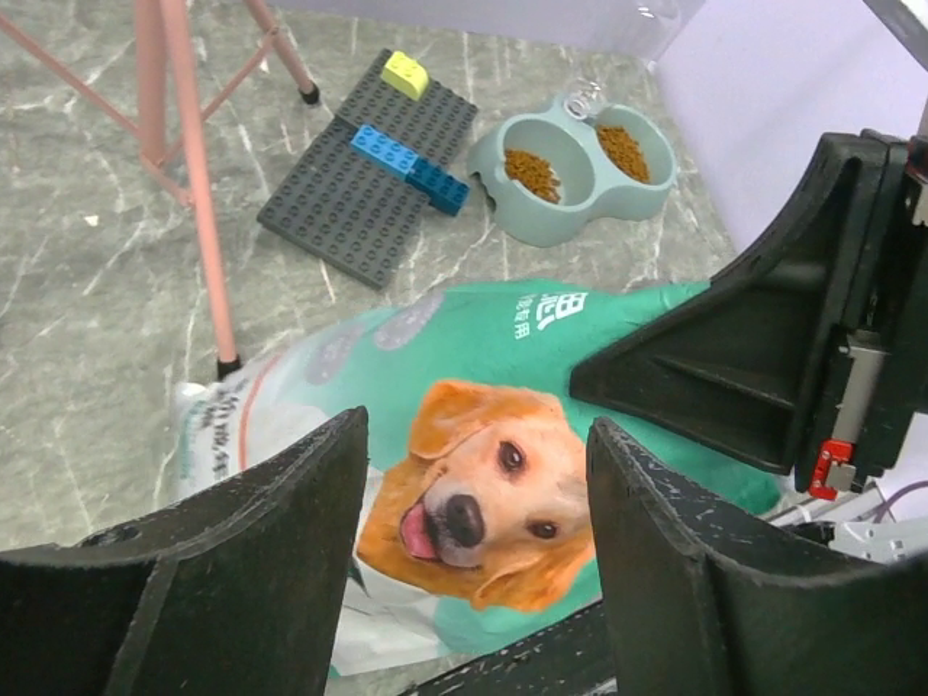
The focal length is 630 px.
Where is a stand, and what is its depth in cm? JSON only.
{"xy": [168, 39], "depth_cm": 35.9}
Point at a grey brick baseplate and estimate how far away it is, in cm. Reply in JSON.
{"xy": [344, 210], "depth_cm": 60.3}
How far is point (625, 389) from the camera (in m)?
0.22
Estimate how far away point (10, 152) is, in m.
0.51
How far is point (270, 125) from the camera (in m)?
0.63
